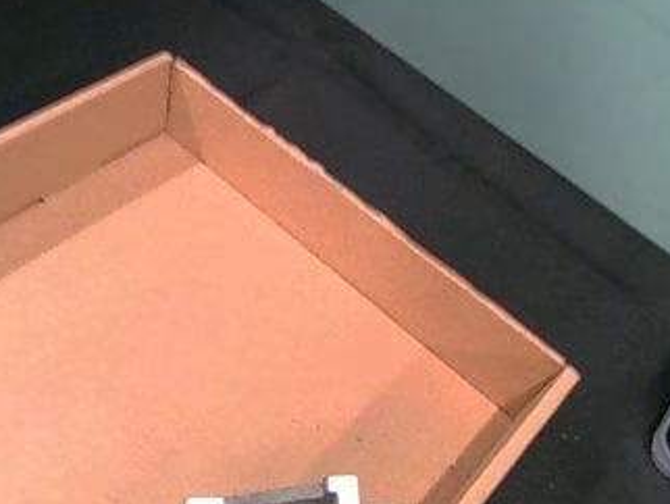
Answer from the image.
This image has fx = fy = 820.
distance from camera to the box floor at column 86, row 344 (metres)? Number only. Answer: 0.28
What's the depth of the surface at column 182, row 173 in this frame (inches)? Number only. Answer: 13
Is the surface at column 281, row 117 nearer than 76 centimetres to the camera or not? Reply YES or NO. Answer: YES
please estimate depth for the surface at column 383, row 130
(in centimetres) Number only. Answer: 39
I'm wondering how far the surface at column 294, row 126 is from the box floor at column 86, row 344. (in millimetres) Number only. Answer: 148
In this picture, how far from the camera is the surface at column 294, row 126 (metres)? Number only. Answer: 0.38
